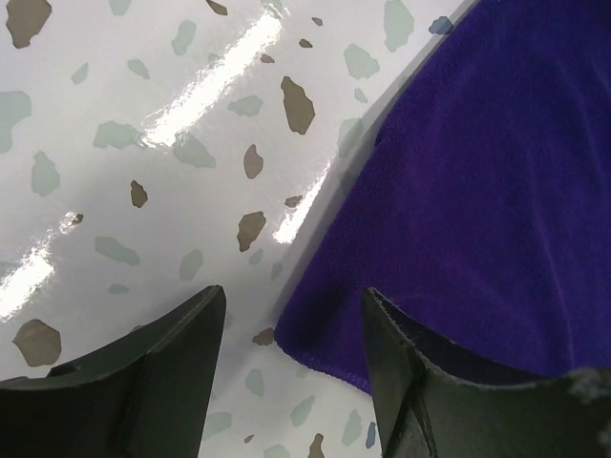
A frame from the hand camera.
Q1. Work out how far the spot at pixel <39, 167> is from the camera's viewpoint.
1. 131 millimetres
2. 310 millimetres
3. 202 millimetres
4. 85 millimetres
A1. 1

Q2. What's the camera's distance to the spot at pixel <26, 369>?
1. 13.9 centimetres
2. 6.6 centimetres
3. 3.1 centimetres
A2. 1

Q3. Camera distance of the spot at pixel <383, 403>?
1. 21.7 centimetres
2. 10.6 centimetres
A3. 2

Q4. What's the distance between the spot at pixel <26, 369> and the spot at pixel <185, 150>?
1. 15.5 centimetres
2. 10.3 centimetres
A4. 2

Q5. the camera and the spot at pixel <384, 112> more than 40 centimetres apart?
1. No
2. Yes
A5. 1

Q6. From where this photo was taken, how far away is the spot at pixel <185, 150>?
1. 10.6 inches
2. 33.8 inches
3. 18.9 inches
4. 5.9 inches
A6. 4

